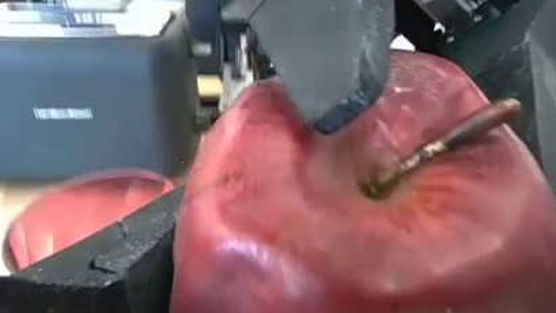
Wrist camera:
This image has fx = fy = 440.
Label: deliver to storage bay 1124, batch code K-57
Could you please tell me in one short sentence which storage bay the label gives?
The label gives storage bay 1124.
Distance of the dark-red apple at (369, 233) from the gripper fingertips?
4.8 cm
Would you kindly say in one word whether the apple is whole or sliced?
Whole
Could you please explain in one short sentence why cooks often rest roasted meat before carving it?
Resting helps the meat keep more of its juices when it is cut.
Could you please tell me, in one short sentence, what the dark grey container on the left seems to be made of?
It seems to be made of plastic.
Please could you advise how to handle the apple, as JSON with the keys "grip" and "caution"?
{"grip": "hold it gently around its sides", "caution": "avoid squeezing hard or pulling on the stem"}
